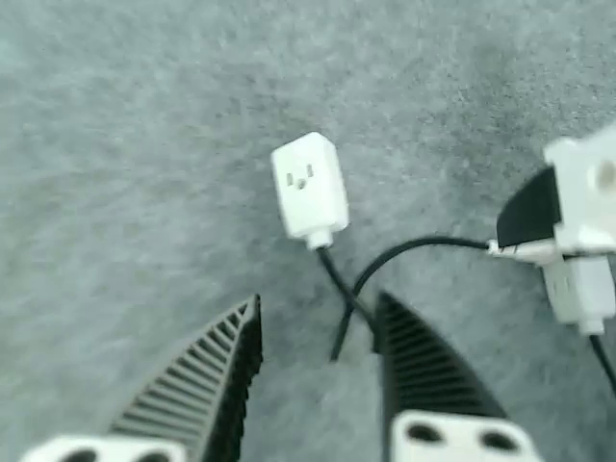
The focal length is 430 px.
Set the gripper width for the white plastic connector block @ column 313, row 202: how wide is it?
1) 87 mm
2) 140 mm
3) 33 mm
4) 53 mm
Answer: 3
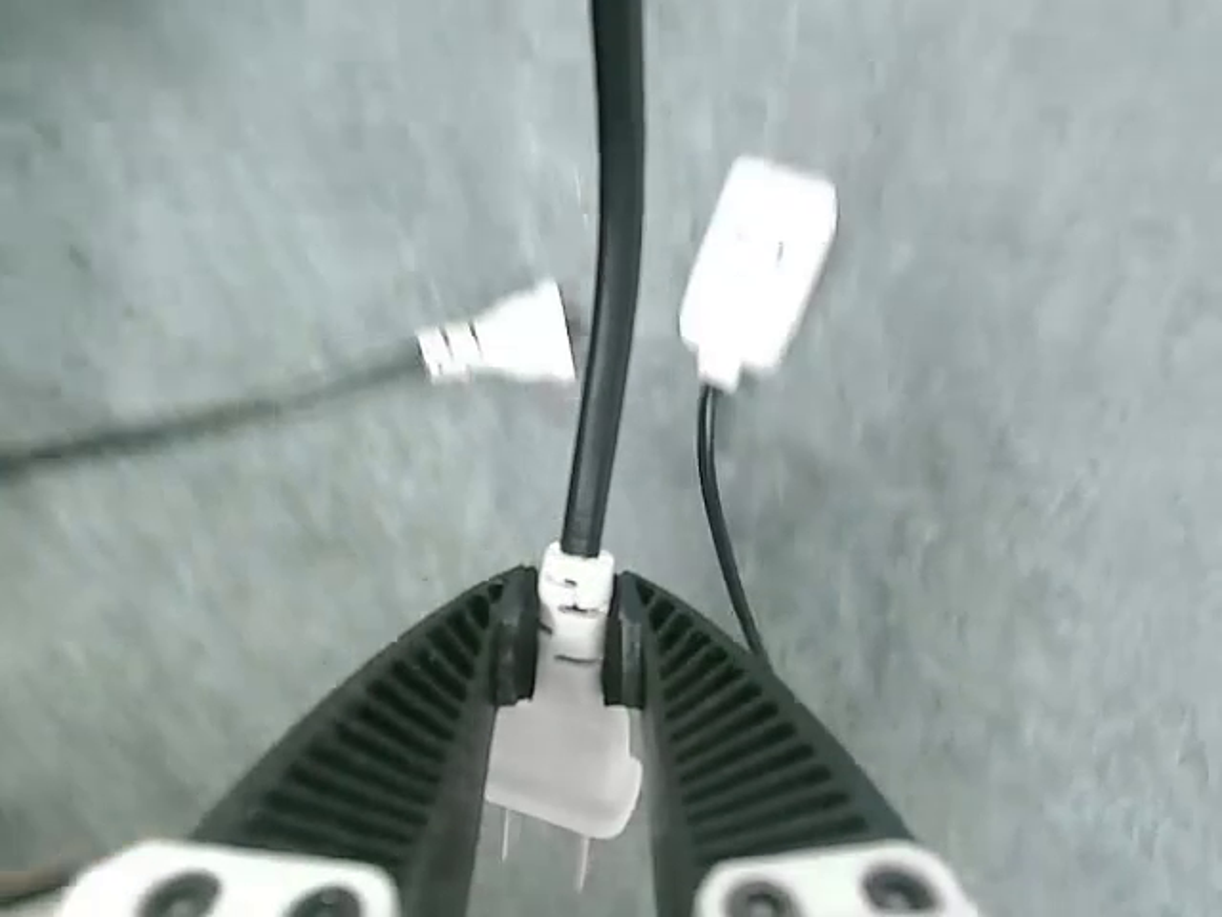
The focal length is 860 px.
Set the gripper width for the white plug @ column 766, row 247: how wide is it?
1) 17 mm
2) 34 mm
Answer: 2
